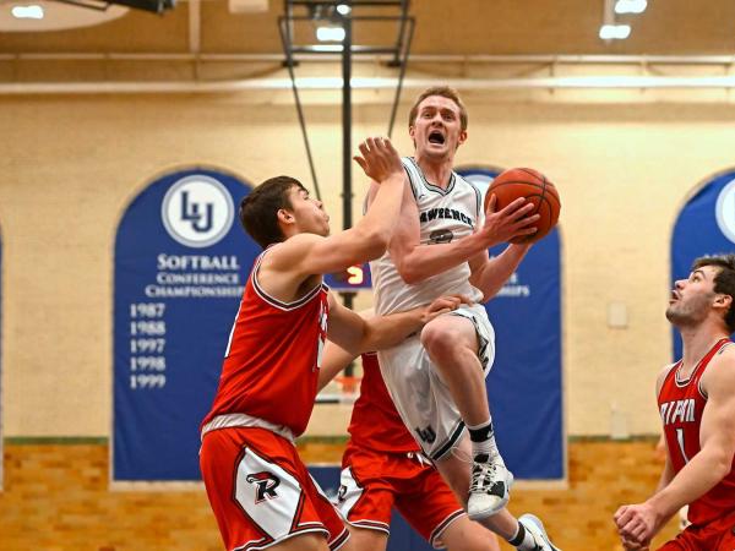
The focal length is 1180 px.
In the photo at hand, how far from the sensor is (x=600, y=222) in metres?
13.9

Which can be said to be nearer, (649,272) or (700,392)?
(700,392)

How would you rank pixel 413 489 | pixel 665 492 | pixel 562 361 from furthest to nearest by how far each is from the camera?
pixel 562 361, pixel 413 489, pixel 665 492

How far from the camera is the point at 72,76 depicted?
46.9 feet

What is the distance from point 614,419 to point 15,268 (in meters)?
7.23

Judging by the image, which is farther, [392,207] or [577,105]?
[577,105]

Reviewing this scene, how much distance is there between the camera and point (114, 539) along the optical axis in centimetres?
1358

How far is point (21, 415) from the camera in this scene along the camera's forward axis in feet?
45.3

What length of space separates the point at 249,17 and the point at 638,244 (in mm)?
5377

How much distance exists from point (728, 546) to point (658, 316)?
8.56 m

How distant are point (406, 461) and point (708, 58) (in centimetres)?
948

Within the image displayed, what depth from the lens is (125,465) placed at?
13612mm

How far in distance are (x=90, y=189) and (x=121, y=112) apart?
1006mm

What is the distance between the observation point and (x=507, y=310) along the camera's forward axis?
13697 millimetres

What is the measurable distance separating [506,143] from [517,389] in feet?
9.53

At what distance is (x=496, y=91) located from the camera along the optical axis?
46.2 feet

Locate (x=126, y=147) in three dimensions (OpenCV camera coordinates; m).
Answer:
(-2.85, -1.52, 14.09)

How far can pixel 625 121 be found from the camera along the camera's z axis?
1406 centimetres

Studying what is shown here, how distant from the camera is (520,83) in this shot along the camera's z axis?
45.6ft

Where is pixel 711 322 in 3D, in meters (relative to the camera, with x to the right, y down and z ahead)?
(1.73, 0.24, 5.92)

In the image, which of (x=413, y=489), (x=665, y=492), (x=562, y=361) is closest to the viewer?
(x=665, y=492)

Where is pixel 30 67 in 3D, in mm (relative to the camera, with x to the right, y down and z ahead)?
(-4059, -2498, 14309)

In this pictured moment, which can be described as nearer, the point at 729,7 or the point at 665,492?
the point at 665,492
